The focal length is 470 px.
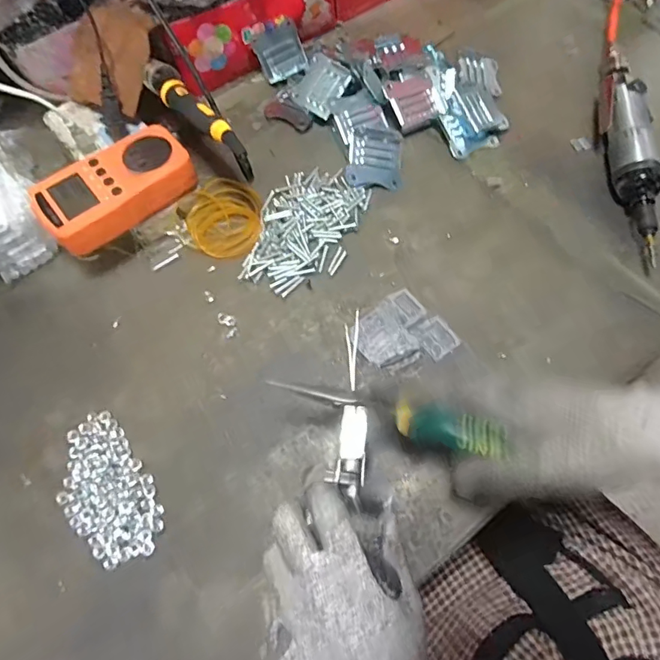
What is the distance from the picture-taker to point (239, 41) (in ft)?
1.598

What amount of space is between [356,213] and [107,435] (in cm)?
28.3

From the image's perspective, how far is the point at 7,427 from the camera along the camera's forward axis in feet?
1.261

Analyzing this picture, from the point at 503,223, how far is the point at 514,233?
15 millimetres

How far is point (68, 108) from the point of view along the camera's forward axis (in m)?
0.473

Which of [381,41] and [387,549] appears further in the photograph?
[381,41]

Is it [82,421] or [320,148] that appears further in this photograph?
[320,148]

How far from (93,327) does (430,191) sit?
32.9 centimetres

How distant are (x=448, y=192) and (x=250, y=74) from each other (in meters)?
0.274

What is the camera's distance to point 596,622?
393 mm

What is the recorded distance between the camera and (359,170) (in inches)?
17.60

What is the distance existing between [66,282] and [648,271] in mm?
524

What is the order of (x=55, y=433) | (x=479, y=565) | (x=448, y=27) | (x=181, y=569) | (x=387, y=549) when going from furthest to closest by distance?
(x=448, y=27)
(x=479, y=565)
(x=55, y=433)
(x=181, y=569)
(x=387, y=549)

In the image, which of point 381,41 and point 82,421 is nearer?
point 82,421

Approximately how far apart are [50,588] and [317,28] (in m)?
0.590

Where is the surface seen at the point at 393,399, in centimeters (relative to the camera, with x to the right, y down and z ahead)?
(4.2, 4.4, 31.0)

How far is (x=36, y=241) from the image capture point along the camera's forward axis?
0.428 metres

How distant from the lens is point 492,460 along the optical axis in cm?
28.7

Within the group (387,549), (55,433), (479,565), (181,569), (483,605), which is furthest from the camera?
(479,565)

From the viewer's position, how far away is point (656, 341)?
0.377 m

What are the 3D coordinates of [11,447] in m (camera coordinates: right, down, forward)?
(-0.243, 0.088, 0.379)

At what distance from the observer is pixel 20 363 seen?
1.325 ft

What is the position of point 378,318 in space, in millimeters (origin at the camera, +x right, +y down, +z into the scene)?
(43, -12, 407)
